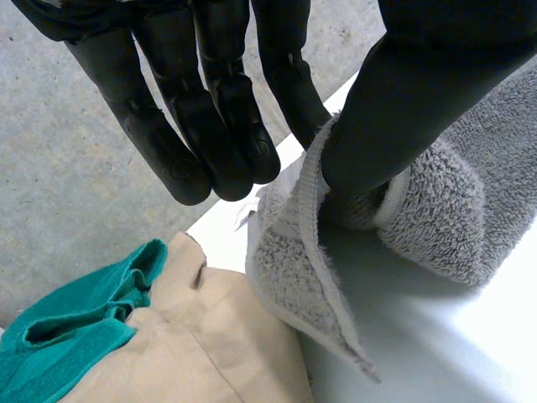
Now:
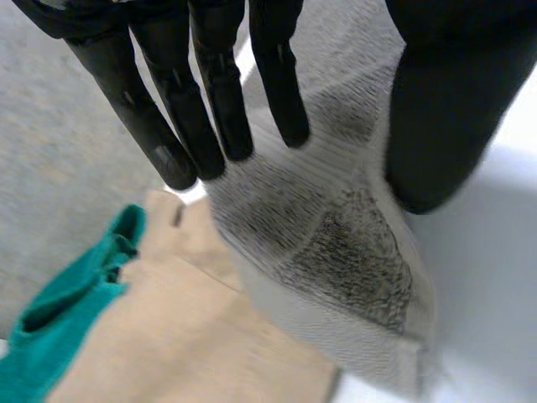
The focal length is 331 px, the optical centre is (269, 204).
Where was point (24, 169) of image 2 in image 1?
[76, 177]
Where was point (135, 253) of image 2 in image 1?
[147, 290]
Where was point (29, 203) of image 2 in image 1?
[68, 207]
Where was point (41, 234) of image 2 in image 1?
[67, 238]
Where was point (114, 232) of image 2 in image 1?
[133, 265]
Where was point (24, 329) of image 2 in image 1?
[27, 337]
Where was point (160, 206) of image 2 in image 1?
[183, 253]
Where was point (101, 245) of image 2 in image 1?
[117, 269]
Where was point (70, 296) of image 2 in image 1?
[77, 318]
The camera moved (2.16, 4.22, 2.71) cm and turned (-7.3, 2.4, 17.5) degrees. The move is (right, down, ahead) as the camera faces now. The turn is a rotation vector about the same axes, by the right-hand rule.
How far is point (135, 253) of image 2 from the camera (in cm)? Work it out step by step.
Match in image 1: (147, 290)
Lens distortion: small
Without the rotation = (147, 290) rotated by (7.3, -2.4, -17.5) degrees = (160, 282)
Parallax in y = 282 − 253 = 29 px
Pixels from centre = 282 − 204 = 78 px
Depth = (focal length × move down − pixels from centre × move ahead) / parallax = (331 × 4.22 − 78 × 2.71) / 29 = (1396.82 − 211.38) / 29 = 1185.44 / 29 = 40.9 cm
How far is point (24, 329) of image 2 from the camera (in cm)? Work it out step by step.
Match in image 1: (27, 337)
Lens distortion: small
Without the rotation = (27, 337) rotated by (7.3, -2.4, -17.5) degrees = (64, 359)
Parallax in x = 64 − 24 = 40 px
Pixels from centre = 64 − 269 = -205 px
Depth = (focal length × move right − pixels from centre × move ahead) / parallax = (331 × 2.16 − (-205) × 2.71) / 40 = (714.96 − (-555.55)) / 40 = 1270.51 / 40 = 31.8 cm
